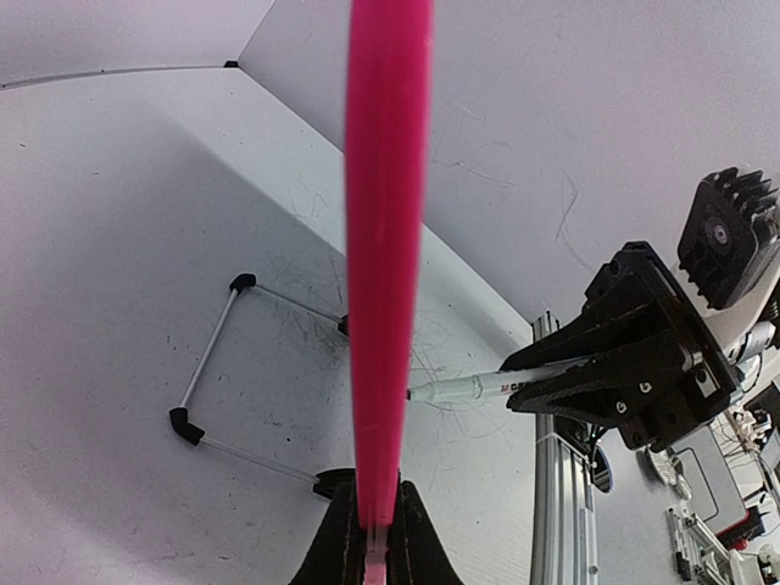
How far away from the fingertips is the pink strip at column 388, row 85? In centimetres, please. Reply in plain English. The straight-line distance between the gripper tips and the pink strip at column 388, row 85 is 9.3 centimetres.
